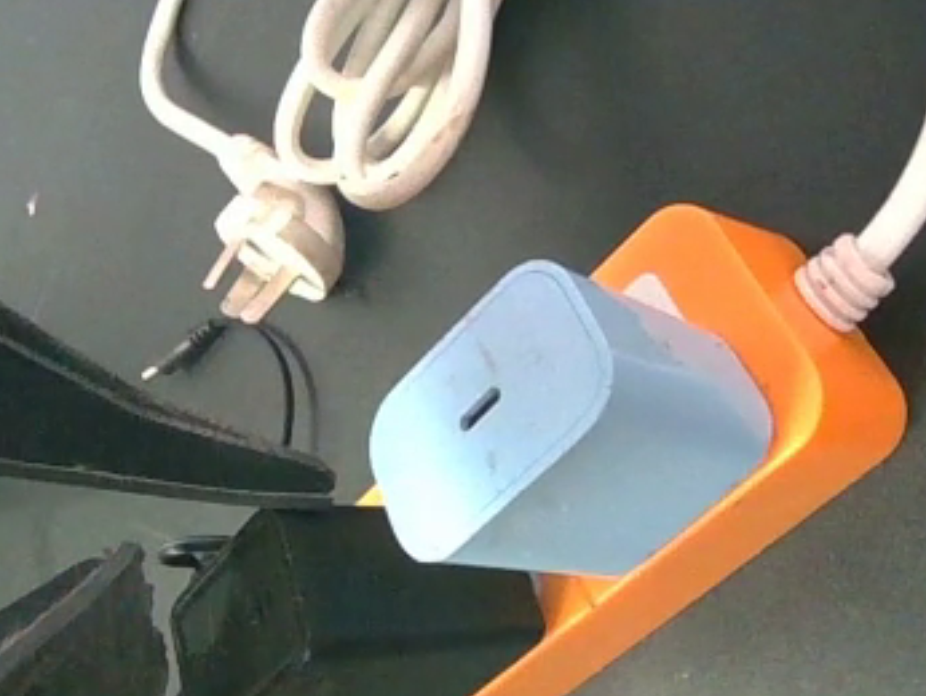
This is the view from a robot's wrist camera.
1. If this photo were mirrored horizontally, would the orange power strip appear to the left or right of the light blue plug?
left
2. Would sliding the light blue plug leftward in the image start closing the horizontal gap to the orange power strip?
no
